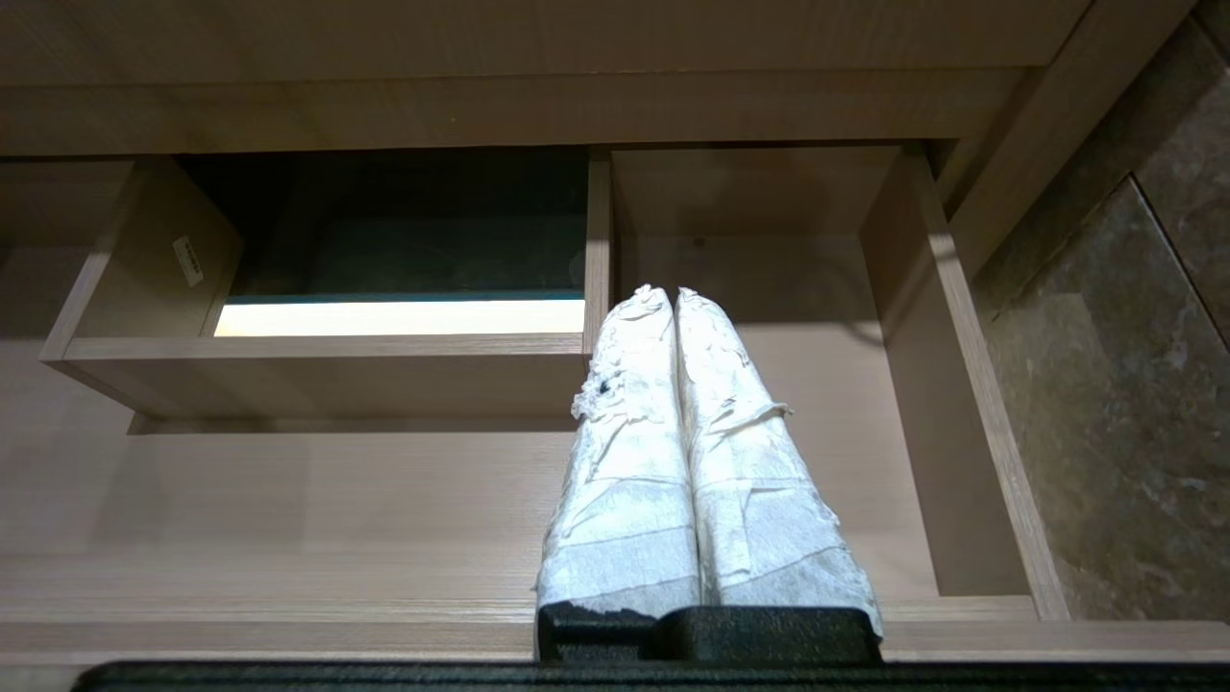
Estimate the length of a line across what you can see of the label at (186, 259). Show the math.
True span ≈ 4.5 cm
Endpoints: (178, 238), (197, 284)
Span in the image = √((197 − 178)² + (284 − 238)²) = 50 px
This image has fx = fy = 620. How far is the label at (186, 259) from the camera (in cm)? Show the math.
Depth = focal length × true span ÷ span in the image = 620 × 4.5 ÷ 50 = 55.8 cm
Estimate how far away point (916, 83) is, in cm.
42.4
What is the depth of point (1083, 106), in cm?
43.1
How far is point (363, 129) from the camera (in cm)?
46.3
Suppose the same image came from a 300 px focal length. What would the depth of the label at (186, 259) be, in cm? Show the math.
Depth = focal length × true span ÷ span in the image = 300 × 4.5 ÷ 50 = 27.0 cm
